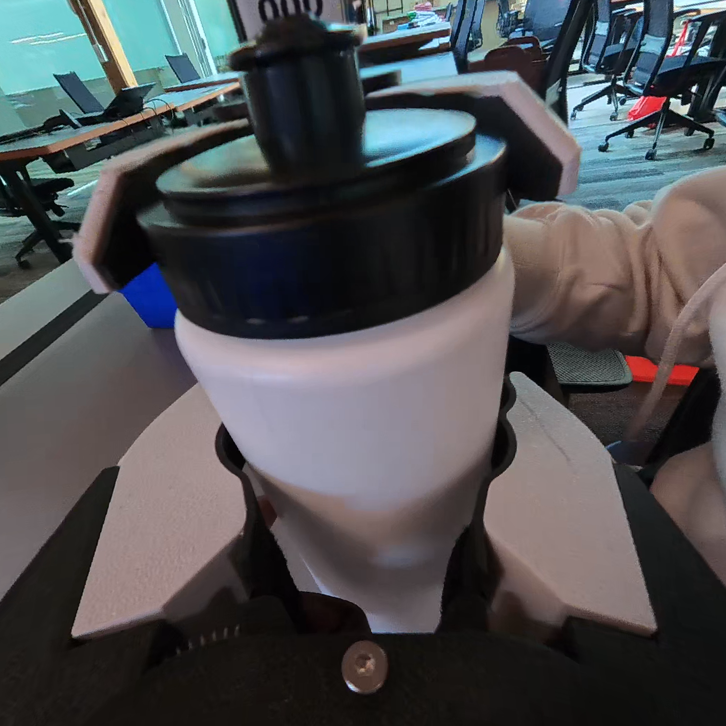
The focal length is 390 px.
Looking at the cream sleeve at pixel column 607, row 263 and the white bottle at pixel column 357, row 413, what sits nearer the lens is the white bottle.
The distance between the lens and the black screw lid at pixel column 327, row 248 is five centimetres.
In camera coordinates, pixel column 13, row 699 has a depth of five centimetres.
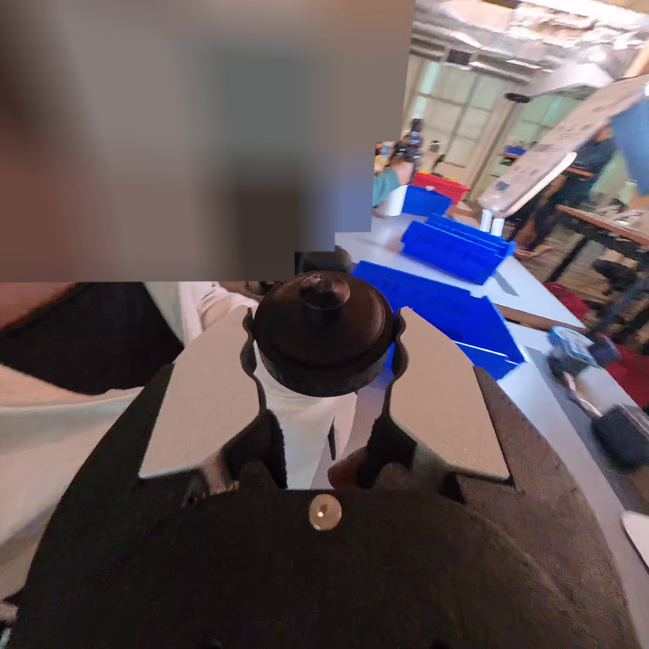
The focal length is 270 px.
Looking at pixel column 571, row 62 and pixel column 345, row 441, what sits nearer the lens is pixel column 345, row 441.
The distance between the lens and pixel column 583, row 220 is two hundred thirty-nine centimetres.
In camera coordinates, pixel column 411, row 381 has a depth of eight centimetres.
